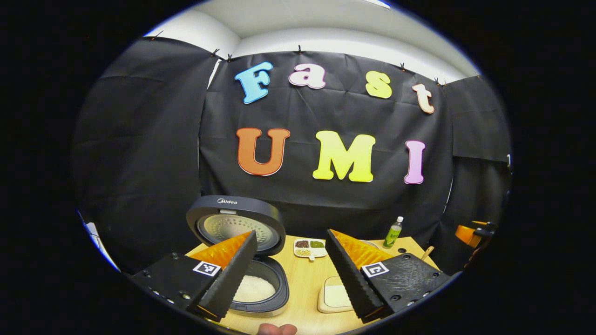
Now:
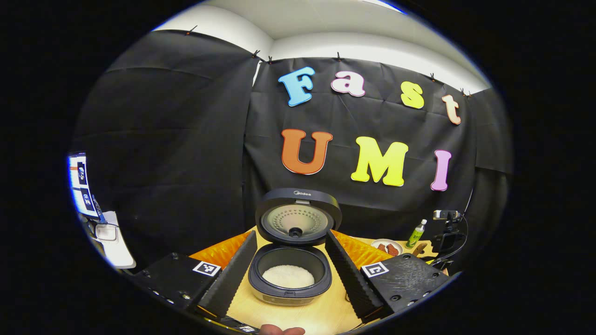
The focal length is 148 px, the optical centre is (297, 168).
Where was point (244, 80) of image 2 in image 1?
[200, 81]
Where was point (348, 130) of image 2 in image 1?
[306, 124]
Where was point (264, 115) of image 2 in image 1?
[219, 115]
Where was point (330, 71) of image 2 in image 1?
[289, 65]
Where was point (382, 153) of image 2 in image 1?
[346, 148]
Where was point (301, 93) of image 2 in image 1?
[256, 89]
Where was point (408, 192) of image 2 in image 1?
[379, 187]
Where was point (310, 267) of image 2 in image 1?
[268, 278]
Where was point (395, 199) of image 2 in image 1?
[365, 196]
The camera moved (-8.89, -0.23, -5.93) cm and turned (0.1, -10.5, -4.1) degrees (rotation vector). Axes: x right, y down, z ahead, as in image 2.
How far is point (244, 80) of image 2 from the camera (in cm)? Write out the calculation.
Same point in image 1: (200, 81)
Lens distortion: too large to triangulate
Depth by eye ≈ 79.0 cm
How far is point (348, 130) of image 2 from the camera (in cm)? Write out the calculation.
Same point in image 1: (306, 124)
Lens distortion: too large to triangulate
Depth by eye ≈ 81.0 cm
